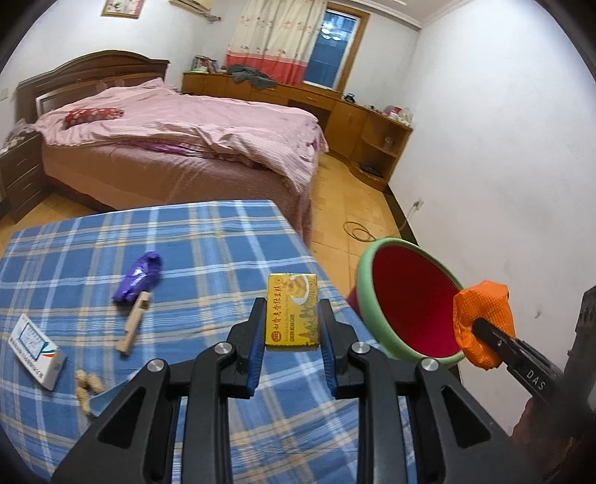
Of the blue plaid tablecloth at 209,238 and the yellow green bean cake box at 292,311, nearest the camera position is the yellow green bean cake box.
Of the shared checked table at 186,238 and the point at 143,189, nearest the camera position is the shared checked table at 186,238.
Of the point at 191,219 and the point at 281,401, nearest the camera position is the point at 281,401.
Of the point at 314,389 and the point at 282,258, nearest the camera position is the point at 314,389.
